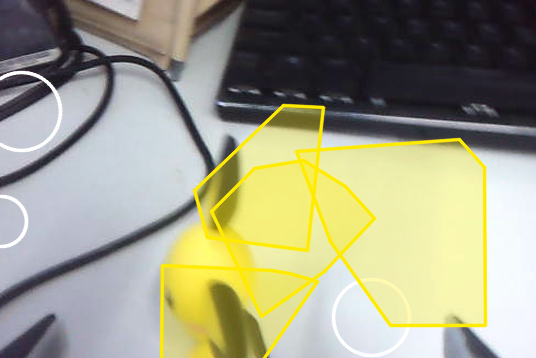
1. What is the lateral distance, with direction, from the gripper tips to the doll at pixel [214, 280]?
left 15 millimeters
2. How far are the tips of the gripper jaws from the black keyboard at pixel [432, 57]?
approximately 187 millimeters
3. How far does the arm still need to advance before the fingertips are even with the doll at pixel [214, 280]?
approximately 38 millimeters
